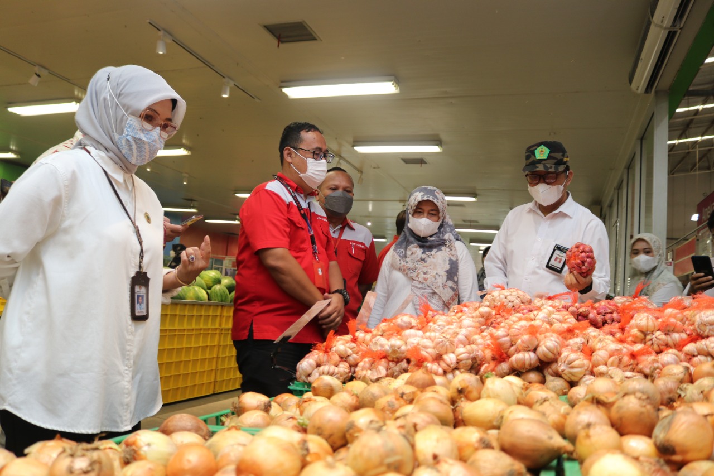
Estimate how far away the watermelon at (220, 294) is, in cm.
573.0
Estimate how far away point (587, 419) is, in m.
0.967
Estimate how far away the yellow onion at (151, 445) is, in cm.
95.1
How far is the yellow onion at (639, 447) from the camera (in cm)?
89.2
